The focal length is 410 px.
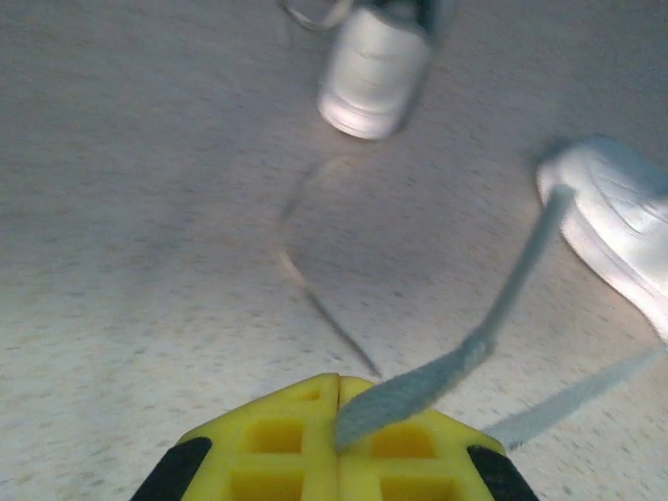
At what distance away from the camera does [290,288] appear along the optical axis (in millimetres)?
299

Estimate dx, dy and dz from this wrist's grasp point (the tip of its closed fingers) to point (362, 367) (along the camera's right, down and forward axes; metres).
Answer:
(0.019, 0.049, 0.193)

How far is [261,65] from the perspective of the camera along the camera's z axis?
37.3cm

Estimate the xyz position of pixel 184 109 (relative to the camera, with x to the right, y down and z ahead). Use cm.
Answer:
(-12.6, -11.9, 34.1)

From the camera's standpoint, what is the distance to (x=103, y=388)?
0.832 ft

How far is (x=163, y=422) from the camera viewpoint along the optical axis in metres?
0.252

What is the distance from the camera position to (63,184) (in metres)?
0.299

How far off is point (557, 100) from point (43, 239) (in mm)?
483

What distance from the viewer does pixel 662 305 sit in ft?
1.068

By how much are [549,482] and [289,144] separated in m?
0.319

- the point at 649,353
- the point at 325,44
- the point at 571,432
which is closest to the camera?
the point at 571,432

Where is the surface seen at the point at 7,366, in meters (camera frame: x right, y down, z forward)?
(-0.202, 0.072, 0.249)

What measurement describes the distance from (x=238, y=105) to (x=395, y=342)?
0.778 feet

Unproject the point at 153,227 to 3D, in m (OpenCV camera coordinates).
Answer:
(-0.133, -0.017, 0.299)

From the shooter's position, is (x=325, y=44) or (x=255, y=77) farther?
(x=325, y=44)

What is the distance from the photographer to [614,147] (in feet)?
1.110

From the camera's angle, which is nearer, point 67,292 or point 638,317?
point 67,292

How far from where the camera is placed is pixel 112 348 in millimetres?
263

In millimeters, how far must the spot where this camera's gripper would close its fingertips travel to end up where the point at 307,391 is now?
14

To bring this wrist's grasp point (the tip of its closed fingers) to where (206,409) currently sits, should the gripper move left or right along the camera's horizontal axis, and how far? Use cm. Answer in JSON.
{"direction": "left", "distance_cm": 8.3}

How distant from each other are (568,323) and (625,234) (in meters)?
0.083

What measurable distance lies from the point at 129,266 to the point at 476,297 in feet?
0.854

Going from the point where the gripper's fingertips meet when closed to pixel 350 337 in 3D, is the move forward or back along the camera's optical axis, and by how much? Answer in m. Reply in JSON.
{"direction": "forward", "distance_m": 0.199}

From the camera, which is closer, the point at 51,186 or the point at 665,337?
the point at 51,186

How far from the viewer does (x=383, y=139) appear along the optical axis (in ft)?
1.194

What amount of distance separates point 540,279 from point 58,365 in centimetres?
35.9

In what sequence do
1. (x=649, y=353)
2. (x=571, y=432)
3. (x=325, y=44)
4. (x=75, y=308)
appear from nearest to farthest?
(x=75, y=308) → (x=571, y=432) → (x=649, y=353) → (x=325, y=44)
